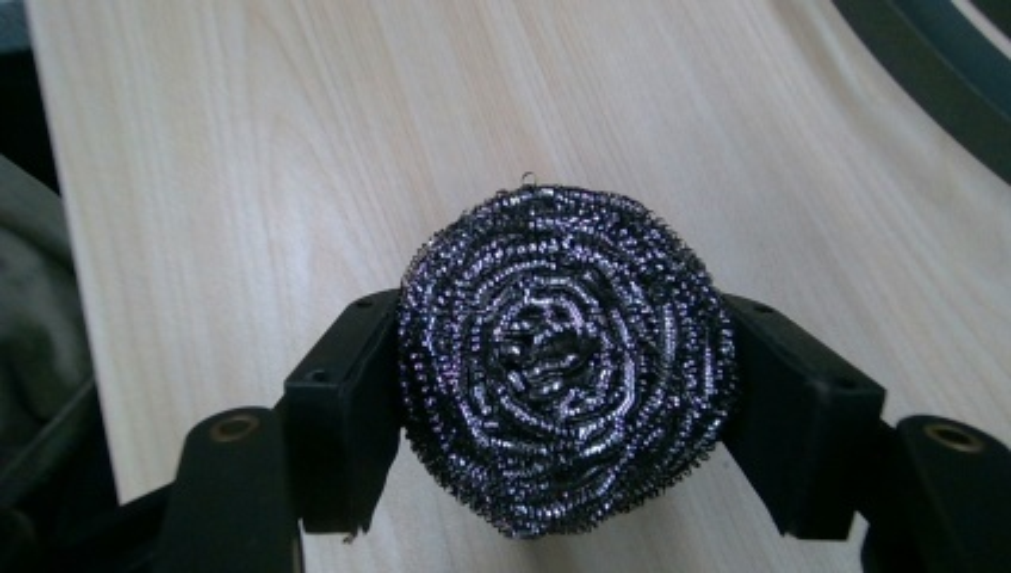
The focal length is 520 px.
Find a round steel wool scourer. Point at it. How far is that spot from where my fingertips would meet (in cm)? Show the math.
Where the fingertips would meet: at (545, 326), depth ≈ 11.2 cm
Round steel wool scourer: at (571, 378), depth ≈ 6.9 cm
Ahead = object depth - fingertip depth = 6.9 - 11.2 = -4.3 cm
Right of the fingertips ≈ 0.0 cm
Down from the fingertips ≈ 0.4 cm
Distance = √(ahead² + right² + down²) = √((-4.3)² + 0.0² + 0.4²) = 4.3 cm
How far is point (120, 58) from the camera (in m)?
0.160
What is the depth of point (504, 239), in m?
0.073
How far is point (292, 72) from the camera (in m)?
0.157
